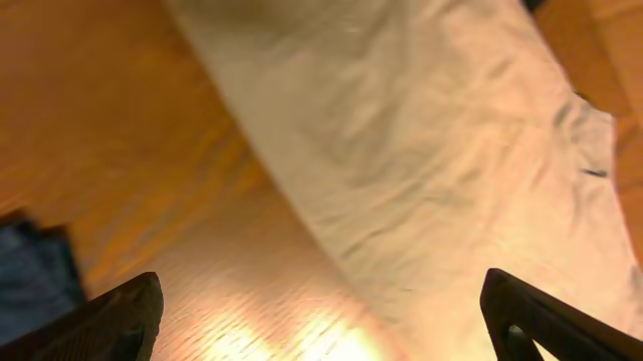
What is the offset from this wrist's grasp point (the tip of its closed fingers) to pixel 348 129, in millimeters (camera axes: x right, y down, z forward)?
(22, -72, 149)

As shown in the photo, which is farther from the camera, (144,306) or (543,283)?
(543,283)

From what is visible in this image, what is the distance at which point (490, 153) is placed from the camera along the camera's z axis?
0.938 feet

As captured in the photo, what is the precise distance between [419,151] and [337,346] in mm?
184

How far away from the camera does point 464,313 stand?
0.310 metres

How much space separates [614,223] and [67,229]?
0.507 metres

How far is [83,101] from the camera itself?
23.1 centimetres

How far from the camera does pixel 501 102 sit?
0.916 ft

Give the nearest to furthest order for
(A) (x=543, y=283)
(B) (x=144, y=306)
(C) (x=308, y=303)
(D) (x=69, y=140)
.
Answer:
(B) (x=144, y=306)
(D) (x=69, y=140)
(C) (x=308, y=303)
(A) (x=543, y=283)

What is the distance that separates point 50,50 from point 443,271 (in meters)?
0.355

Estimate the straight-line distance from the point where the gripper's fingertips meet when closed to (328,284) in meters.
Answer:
0.195

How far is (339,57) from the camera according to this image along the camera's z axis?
0.762 ft

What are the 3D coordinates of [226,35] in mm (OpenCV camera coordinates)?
(-65, -102, 231)

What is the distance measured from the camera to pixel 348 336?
0.290 m

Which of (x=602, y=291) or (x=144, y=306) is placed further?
(x=602, y=291)

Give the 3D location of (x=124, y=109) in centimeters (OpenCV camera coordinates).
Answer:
(-14.3, -5.1, 23.7)

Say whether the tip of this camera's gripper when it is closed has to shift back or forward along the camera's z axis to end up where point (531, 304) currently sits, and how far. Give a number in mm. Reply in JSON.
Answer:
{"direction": "back", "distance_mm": 23}

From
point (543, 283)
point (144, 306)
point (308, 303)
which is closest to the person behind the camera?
point (144, 306)

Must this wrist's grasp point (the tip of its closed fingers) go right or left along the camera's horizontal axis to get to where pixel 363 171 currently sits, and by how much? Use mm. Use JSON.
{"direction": "right", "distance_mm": 35}

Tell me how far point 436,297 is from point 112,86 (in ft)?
1.052

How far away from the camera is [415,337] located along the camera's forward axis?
0.303m

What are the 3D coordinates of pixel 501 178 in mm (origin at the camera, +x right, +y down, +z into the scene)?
(167, 0, 295)

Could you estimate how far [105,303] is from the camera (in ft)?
0.251

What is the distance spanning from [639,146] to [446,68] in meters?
0.264

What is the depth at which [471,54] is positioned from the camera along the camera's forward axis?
0.260 m

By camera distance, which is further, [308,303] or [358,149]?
[308,303]

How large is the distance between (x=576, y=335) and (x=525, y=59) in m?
0.286
